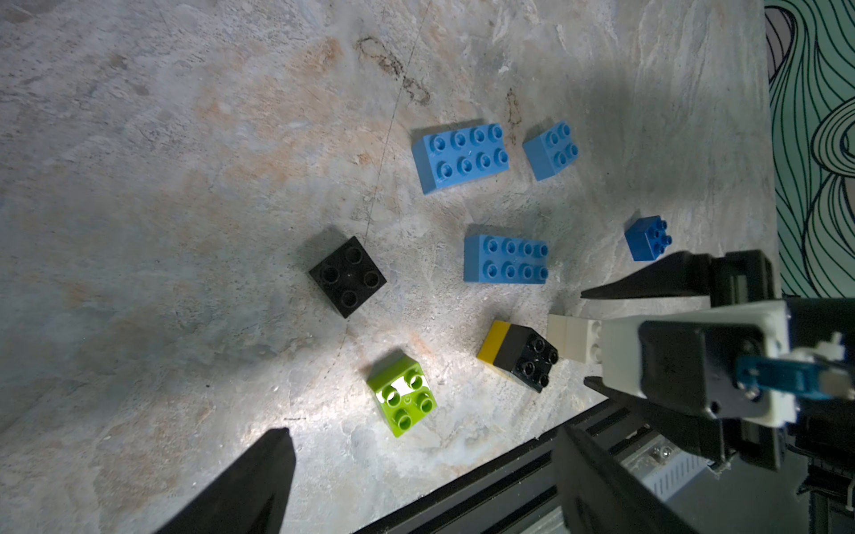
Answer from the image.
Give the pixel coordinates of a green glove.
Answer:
green glove not found
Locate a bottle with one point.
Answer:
no bottle in this image
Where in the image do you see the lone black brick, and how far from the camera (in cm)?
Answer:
(346, 275), 16.7 centimeters
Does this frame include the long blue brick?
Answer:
yes
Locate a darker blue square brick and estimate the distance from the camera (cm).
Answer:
(647, 238), 29.2 centimeters
